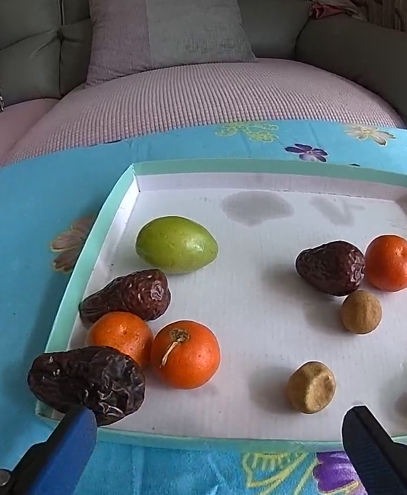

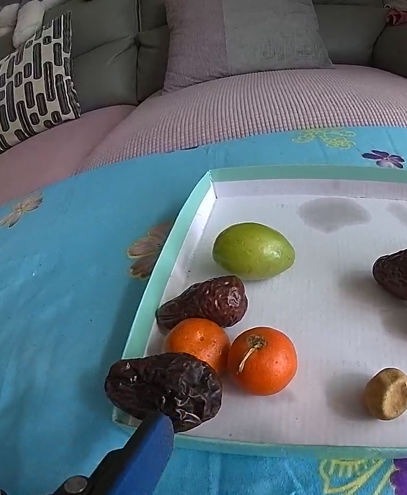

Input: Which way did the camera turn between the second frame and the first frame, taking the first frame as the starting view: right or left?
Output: Left
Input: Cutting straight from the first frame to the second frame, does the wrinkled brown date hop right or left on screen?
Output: Right
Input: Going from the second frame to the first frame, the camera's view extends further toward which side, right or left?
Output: Right
